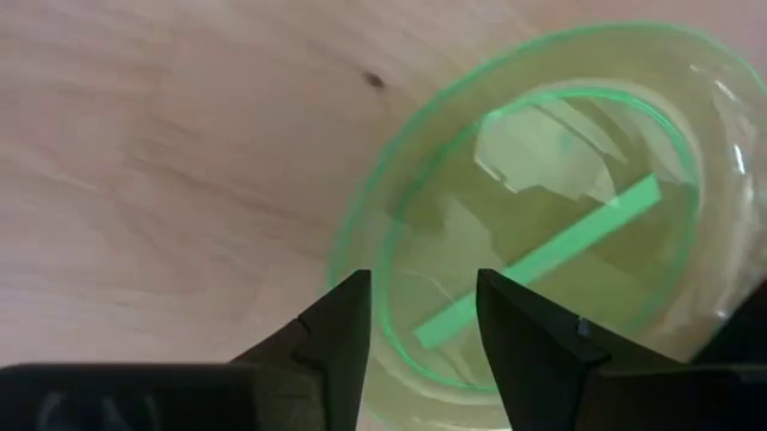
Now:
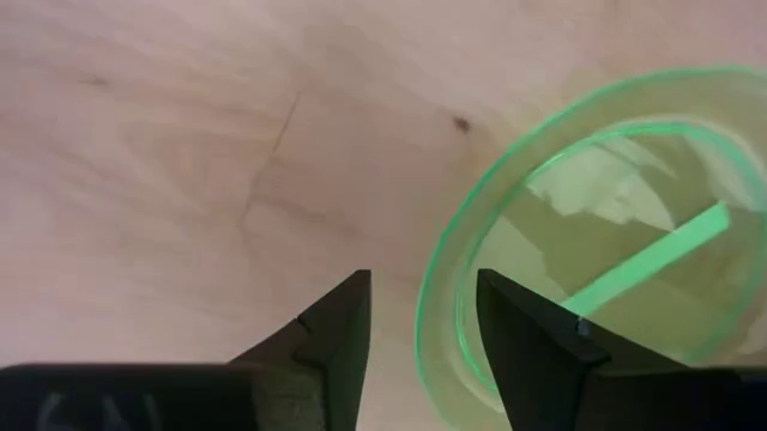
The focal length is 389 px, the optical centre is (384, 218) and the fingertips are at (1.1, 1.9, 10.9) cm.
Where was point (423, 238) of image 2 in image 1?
[334, 207]
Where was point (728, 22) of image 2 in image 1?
out of view
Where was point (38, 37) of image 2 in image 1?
out of view
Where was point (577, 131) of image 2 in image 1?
[502, 91]
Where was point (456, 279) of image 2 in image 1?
[372, 252]
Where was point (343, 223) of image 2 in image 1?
[237, 191]
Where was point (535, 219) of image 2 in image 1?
[464, 186]
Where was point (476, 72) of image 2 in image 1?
[387, 20]
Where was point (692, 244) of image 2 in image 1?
[624, 217]
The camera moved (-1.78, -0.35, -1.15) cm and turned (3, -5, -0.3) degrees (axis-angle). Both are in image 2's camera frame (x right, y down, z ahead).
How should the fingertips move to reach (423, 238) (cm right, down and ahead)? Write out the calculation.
Same point in image 1: (334, 207)
Lens distortion: small
Corrected for the turn = (334, 207) rotated by (-3, 5, 0.3) degrees = (368, 227)
Disparity in x = 368 - 423 = -55 px
Pixels from centre = 368 - 384 = -16 px
Depth = (focal length * move right - pixels from centre * move ahead) / disparity = (389 * (-1.78) - (-16) * (-1.15)) / (-55) = (-692.42 - 18.4) / (-55) = -710.82 / (-55) = 12.9 cm
Right of the camera = (x - centre x) * depth / focal length = (423 - 384) * 12.9 / 389 = 1.3 cm
Down from the camera = (y - centre y) * depth / focal length = (238 - 218) * 12.9 / 389 = 0.7 cm
From the fingertips = (right, down, depth) - fingertips = (1.3, 0.7, 12.9) - (1.1, 1.9, 10.9) = (0.2, -1.2, 2.0) cm
Between the fingers? no
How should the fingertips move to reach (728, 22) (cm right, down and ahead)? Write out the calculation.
Same point in image 1: out of view, so can't triangulate
Depth by eye ~ 12.1 cm
Right of the camera = (x - centre x) * depth / focal length = (728 - 384) * 12.1 / 389 = 10.7 cm
Down from the camera = (y - centre y) * depth / focal length = (22 - 218) * 12.1 / 389 = -6.1 cm
From the fingertips = (right, down, depth) - fingertips = (10.7, -6.1, 12.1) - (1.1, 1.9, 10.9) = (9.6, -8.0, 1.2) cm
Between the fingers? no
